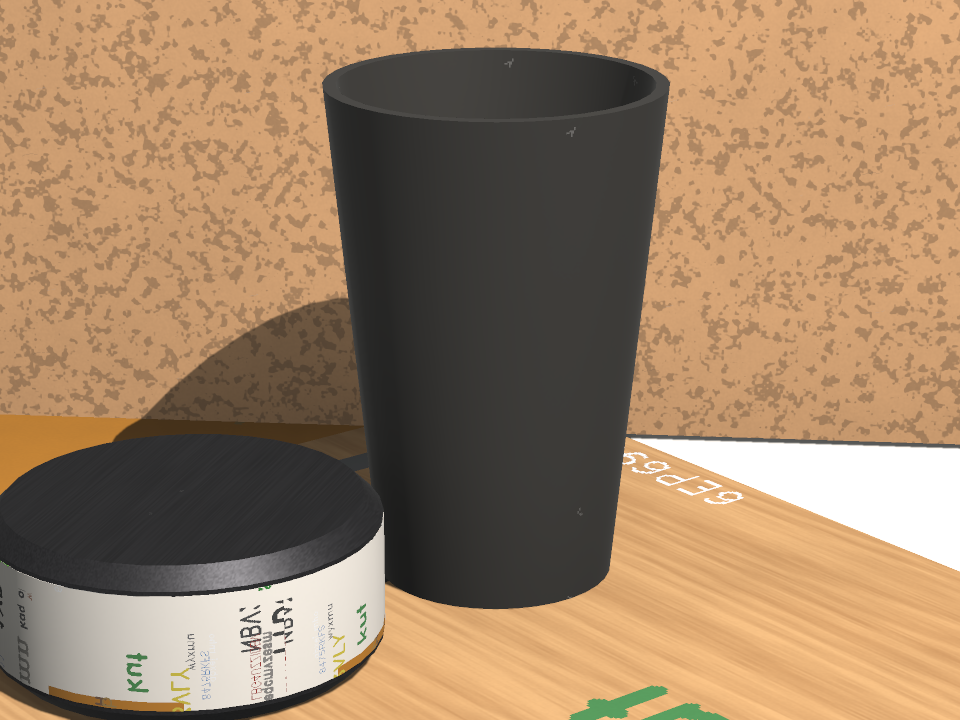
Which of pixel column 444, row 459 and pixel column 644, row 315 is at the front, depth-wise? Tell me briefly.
Looks like pixel column 444, row 459.
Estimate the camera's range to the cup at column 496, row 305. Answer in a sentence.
The depth is 56.0 cm.
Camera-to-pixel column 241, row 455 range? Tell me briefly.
58.4 cm or so.
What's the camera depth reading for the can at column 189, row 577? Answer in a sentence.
It's 52.3 cm away.
